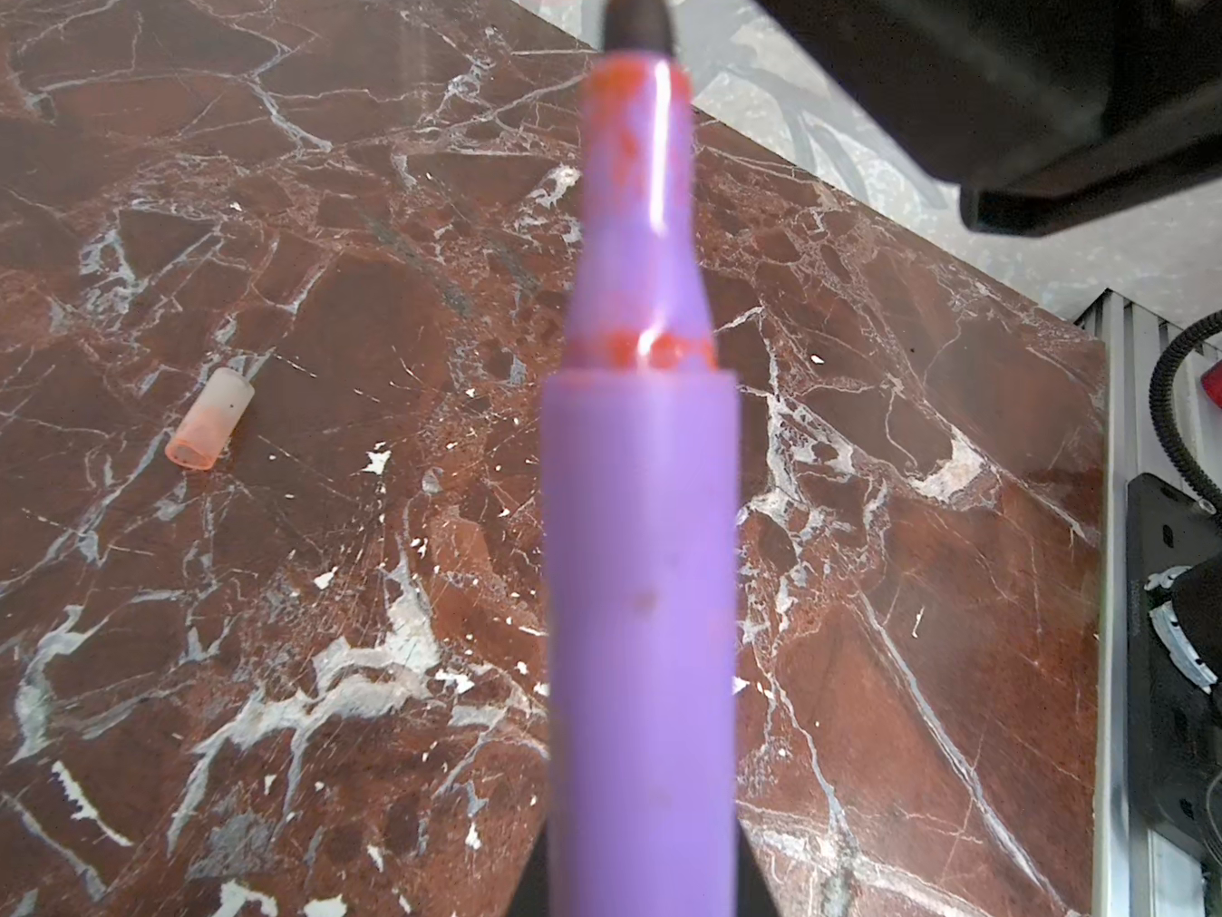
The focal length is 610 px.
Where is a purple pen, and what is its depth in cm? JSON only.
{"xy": [634, 291], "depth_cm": 4.2}
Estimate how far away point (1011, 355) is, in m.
0.416
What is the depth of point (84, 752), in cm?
17.3
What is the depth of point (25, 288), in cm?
25.2
